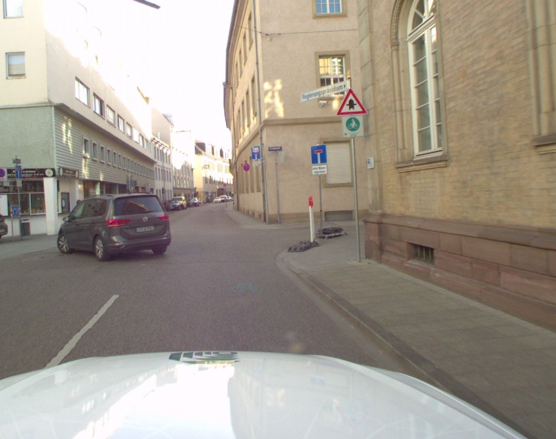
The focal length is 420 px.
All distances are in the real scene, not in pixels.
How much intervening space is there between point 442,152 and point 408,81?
1.85m

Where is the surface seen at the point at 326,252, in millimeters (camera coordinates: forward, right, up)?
(10471, 1048, -758)

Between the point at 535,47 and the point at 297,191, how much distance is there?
16.5m

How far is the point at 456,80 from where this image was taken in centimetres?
586

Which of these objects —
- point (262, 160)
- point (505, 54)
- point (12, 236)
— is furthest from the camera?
point (262, 160)

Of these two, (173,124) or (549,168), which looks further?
(173,124)

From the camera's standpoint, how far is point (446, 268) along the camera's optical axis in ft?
20.7

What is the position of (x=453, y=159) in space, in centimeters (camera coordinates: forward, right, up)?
(608, 224, 81)

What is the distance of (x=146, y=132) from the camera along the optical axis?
49.6 m

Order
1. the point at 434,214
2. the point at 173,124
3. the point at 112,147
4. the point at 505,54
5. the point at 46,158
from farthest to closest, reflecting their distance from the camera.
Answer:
the point at 173,124 > the point at 112,147 > the point at 46,158 > the point at 434,214 > the point at 505,54

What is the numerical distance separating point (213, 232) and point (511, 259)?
40.5ft

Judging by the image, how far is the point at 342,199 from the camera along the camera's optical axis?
70.0 feet

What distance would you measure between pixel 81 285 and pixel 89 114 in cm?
2206

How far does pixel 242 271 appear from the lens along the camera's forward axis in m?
8.23

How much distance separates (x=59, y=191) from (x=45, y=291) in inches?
648

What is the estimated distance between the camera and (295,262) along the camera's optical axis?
9.34 m

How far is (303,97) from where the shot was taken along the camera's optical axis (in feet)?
29.9

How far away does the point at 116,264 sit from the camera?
881 cm

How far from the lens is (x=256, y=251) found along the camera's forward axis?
11.0 meters

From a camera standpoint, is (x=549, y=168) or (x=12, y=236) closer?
(x=549, y=168)

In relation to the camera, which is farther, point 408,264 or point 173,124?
point 173,124

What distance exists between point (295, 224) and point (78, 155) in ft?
41.7

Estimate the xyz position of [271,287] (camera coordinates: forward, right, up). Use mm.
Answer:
(6977, -161, -1076)
